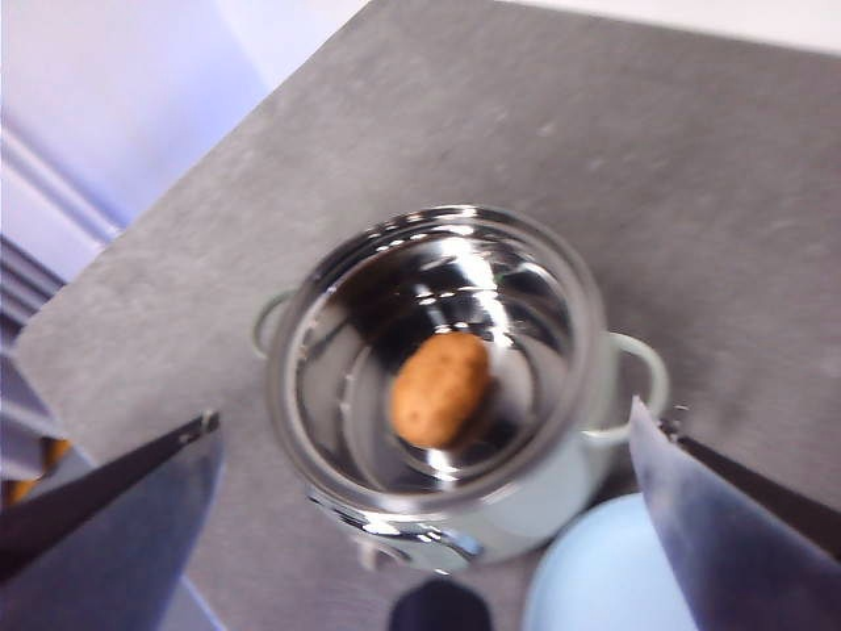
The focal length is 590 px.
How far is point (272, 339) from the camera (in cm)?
43.4
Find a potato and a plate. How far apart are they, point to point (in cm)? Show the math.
Potato: at (440, 387), depth ≈ 41.8 cm
Plate: at (598, 584), depth ≈ 41.2 cm
Difference across the image ≈ 17.4 cm
Depth difference = 41.8 − 41.2 = 0.6 cm
Straight-line distance = √(difference across the image² + depth difference²) = √(17.4² + 0.6²) = 17.4 cm
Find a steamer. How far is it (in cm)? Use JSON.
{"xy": [283, 381], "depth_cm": 42.0}
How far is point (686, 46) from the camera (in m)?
0.671
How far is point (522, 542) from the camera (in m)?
0.402
